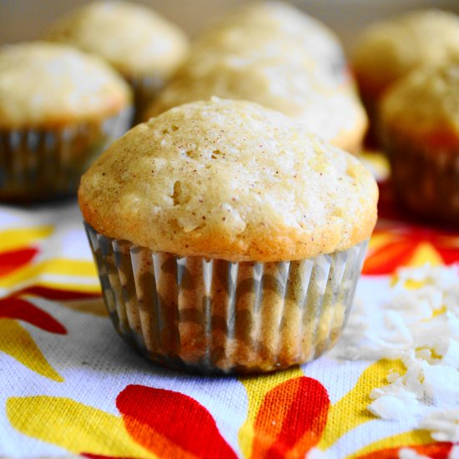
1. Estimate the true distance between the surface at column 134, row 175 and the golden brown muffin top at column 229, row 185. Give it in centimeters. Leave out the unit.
2.4
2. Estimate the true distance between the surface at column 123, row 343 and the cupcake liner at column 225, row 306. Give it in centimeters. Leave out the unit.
3.9
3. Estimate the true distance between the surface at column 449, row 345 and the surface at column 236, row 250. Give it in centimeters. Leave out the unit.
6.3
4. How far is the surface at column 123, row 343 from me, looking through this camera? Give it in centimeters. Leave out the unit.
27.0
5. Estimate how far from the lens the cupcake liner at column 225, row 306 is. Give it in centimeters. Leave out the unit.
24.4
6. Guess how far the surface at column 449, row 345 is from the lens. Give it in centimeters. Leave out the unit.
26.0
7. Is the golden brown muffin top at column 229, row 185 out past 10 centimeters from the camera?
Yes
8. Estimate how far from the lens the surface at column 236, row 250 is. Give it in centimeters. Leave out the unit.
23.5
